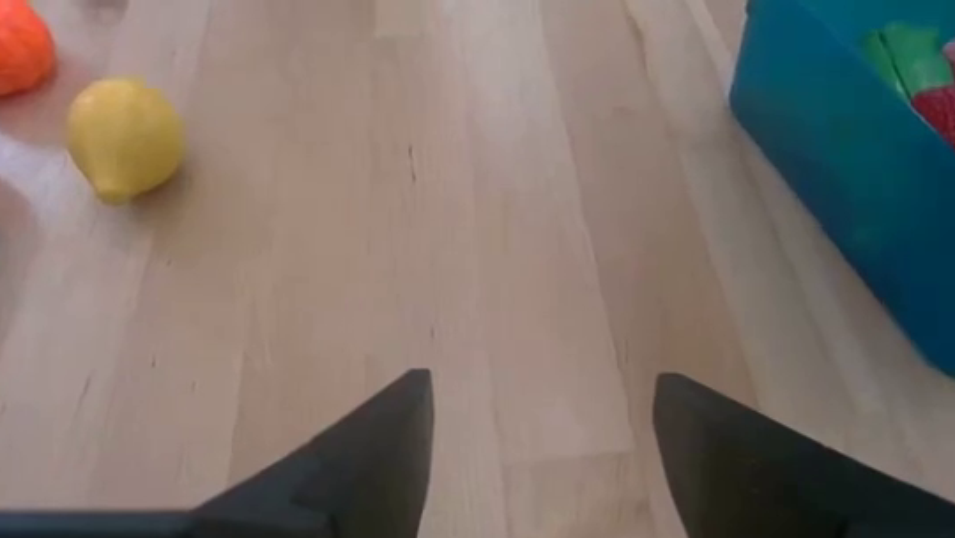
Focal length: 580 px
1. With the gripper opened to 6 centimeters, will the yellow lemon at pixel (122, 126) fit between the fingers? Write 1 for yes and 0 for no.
1
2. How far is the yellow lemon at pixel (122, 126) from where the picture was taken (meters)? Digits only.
0.233
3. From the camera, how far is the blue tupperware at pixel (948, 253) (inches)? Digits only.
7.6
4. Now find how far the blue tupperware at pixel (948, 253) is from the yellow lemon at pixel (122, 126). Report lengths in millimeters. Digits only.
312
